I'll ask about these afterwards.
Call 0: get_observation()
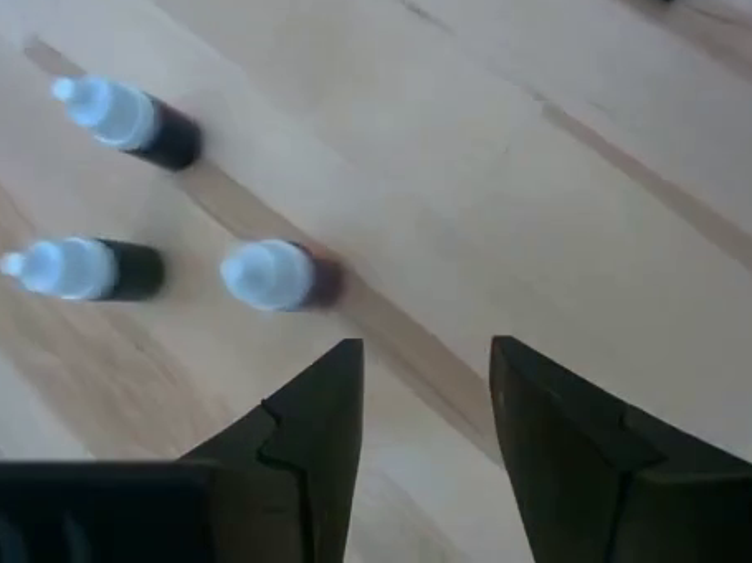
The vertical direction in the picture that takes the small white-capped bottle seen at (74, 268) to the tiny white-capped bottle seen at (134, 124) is up.
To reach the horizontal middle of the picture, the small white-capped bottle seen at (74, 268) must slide right.
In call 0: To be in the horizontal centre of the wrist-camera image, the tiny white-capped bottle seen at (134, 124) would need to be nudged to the right.
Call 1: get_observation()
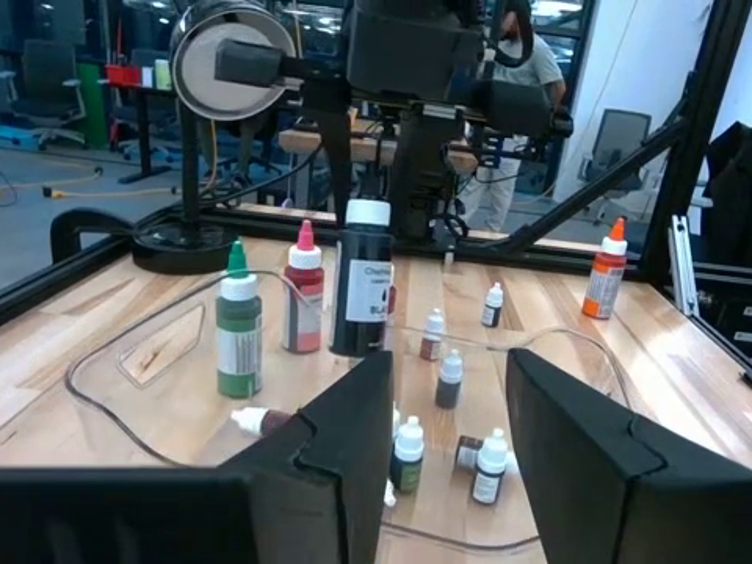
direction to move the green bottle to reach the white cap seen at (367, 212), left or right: right
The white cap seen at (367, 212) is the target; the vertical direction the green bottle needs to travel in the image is up.
